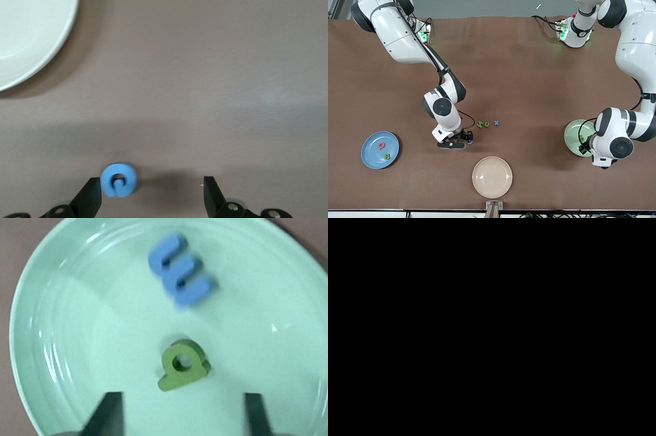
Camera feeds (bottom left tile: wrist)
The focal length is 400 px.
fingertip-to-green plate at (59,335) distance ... 4.6 in
